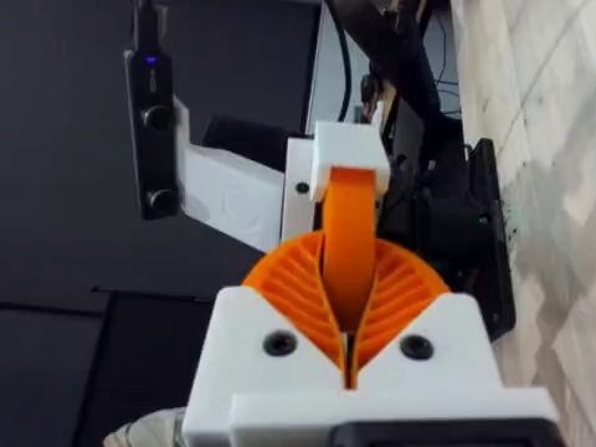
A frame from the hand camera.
Query: Is pixel (x=271, y=58) nearer to the camera than pixel (x=211, y=268), or the other way round?
Result: Pixel (x=211, y=268).
Query: How far back from the lens is pixel (x=109, y=292) (feet)? Roughly is fine.
Result: 7 ft.
Query: Next: depth of pixel (x=323, y=26) minus depth of pixel (x=104, y=422). In feet, please. Roughly is fine.
Result: 4 ft.
